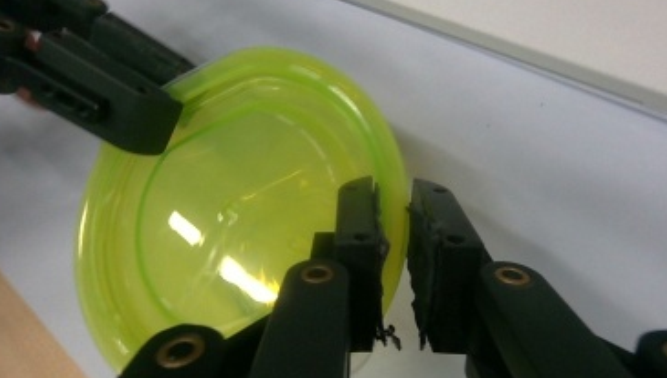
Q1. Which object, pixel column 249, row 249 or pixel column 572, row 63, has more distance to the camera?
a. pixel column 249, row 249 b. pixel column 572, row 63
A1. b

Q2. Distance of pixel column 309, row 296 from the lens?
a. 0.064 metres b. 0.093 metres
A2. a

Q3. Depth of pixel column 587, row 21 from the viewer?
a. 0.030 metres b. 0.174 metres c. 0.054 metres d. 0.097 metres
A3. b

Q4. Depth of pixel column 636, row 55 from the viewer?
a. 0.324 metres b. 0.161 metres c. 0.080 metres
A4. b

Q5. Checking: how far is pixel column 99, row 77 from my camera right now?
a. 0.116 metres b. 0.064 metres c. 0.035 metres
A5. a

